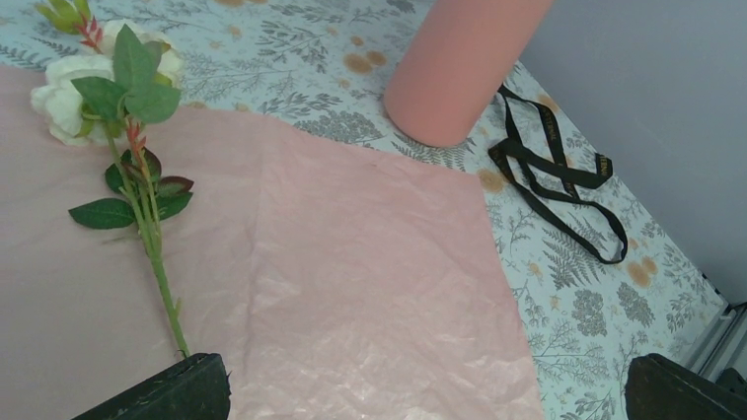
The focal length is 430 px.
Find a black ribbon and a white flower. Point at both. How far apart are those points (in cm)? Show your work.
Black ribbon: pixel (573, 176), depth ≈ 65.2 cm
White flower: pixel (56, 98), depth ≈ 32.0 cm
Difference across the image ≈ 51.0 cm
Depth difference = 65.2 − 32.0 = 33.2 cm
Total distance = √(difference across the image² + depth difference²) = √(51.0² + 33.2²) = 60.9 cm
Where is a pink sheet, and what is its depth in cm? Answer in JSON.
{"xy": [336, 272], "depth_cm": 38.7}
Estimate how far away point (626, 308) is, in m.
0.544
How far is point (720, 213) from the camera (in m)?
0.699
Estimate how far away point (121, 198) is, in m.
0.336
